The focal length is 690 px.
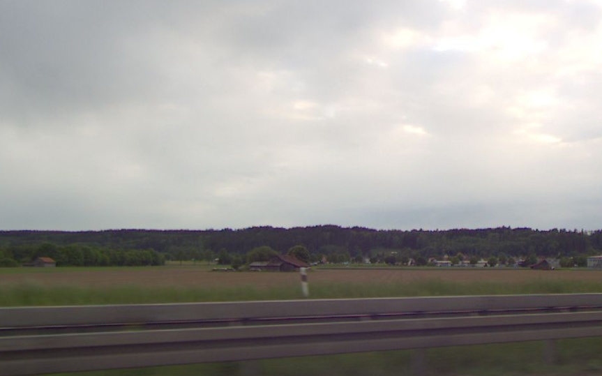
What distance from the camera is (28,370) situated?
5.89m

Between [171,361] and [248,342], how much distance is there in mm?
735

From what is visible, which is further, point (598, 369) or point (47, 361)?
point (598, 369)

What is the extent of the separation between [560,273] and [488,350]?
962 inches

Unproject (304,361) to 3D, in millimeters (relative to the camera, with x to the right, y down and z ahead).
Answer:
(43, 1949, 8036)

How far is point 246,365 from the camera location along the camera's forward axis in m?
6.83

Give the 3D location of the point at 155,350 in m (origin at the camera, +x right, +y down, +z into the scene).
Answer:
(-1.28, 1.40, 6.30)

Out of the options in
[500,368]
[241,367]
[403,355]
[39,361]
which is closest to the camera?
[39,361]

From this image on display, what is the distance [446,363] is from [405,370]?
612 mm

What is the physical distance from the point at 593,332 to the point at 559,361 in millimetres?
570

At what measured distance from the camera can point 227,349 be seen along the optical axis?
21.2 ft

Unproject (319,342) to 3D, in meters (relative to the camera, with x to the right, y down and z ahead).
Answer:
(0.19, 1.50, 6.87)

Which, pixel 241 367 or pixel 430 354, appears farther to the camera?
pixel 430 354

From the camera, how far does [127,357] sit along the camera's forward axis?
615 centimetres

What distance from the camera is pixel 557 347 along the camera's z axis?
865 centimetres

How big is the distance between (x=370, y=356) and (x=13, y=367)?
13.0ft

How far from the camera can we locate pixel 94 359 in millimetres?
6040

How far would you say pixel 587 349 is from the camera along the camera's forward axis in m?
8.89

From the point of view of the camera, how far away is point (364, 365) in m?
7.53

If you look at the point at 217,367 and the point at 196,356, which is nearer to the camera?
the point at 196,356

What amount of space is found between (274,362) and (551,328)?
338 cm

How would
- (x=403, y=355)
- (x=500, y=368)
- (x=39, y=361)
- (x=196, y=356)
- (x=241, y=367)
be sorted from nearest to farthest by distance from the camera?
1. (x=39, y=361)
2. (x=196, y=356)
3. (x=241, y=367)
4. (x=500, y=368)
5. (x=403, y=355)

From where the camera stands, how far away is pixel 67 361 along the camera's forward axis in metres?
5.99
